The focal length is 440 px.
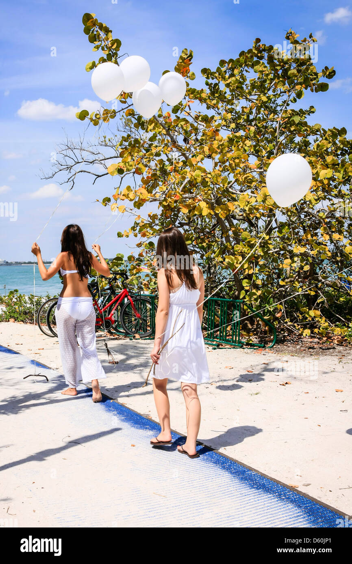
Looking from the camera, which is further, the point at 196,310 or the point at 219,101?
the point at 219,101

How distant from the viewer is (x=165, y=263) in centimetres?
351

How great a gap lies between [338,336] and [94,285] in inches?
200

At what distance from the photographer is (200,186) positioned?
301 inches

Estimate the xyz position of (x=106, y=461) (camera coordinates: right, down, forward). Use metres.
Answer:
(-0.53, 1.39, 3.41)

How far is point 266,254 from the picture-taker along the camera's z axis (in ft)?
25.0

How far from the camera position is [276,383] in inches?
226

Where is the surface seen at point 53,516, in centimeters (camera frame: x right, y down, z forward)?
(-74, 141, 267)

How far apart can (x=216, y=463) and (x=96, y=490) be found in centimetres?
96

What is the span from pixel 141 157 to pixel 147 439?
15.0ft

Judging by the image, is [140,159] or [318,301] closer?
[140,159]

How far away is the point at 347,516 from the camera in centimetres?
272

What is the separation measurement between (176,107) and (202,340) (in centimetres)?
554

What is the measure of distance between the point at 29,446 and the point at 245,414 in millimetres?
2154

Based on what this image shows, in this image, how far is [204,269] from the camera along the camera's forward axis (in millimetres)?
9078

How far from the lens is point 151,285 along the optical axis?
355 inches

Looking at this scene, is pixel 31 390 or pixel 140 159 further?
pixel 140 159

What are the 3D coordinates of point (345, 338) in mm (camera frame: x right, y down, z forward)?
(3358, 1114, 8766)

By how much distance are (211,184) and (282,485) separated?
522 centimetres

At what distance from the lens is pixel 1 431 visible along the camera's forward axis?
4.02m
